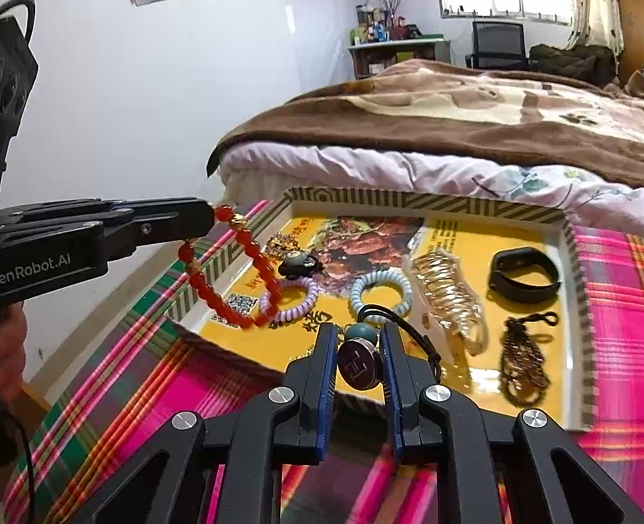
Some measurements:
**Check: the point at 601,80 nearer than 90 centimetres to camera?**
Nope

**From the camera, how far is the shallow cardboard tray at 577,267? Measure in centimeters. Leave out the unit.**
19.2

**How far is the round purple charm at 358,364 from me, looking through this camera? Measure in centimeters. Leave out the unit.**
11.2

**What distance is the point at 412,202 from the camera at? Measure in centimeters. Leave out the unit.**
33.2

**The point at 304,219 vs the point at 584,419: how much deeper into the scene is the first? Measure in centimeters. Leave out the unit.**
27.5

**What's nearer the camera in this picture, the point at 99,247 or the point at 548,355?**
point at 99,247

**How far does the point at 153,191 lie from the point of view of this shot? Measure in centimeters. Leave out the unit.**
125.2

